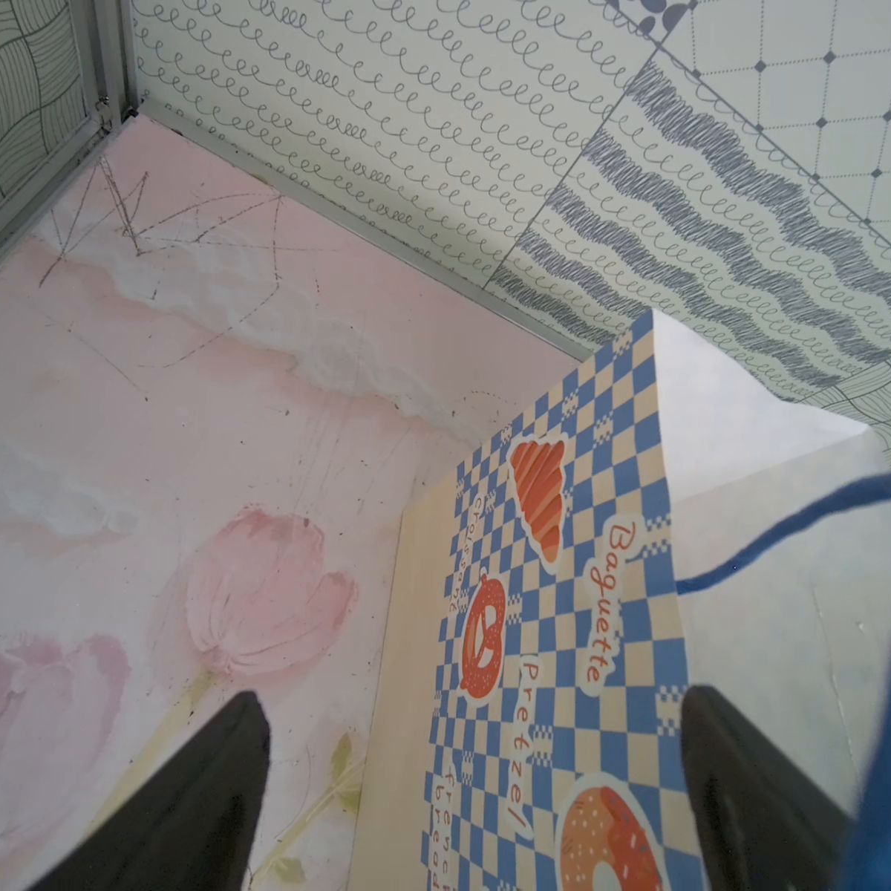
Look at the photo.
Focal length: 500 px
Q1. Which side of the fingers is the paper bag near 581,617 on, and how far over? Use mm.
A1. 40 right

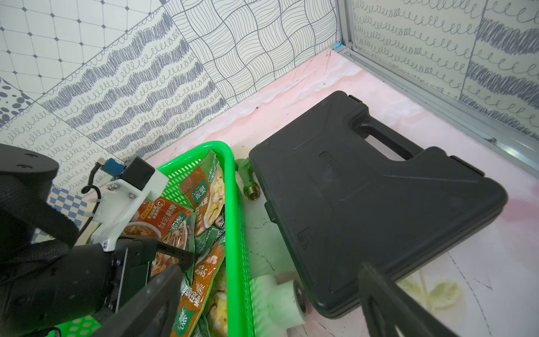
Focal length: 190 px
Q2. Which side of the fingers is the black case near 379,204 on, and how far over? Use mm.
A2. 109 right

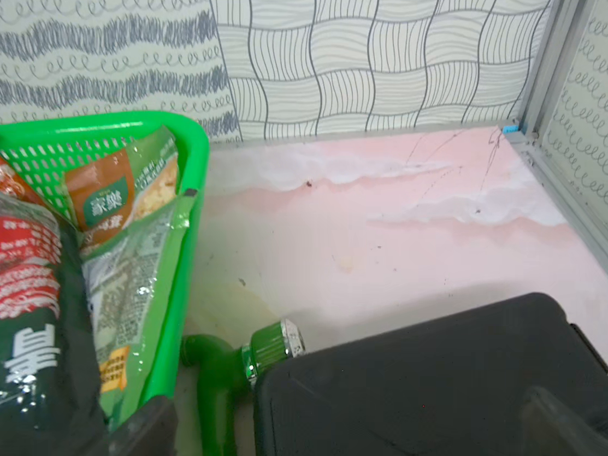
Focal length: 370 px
Q3. Which side of the fingers is the black case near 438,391 on, and how far over? Use mm.
A3. 47 right

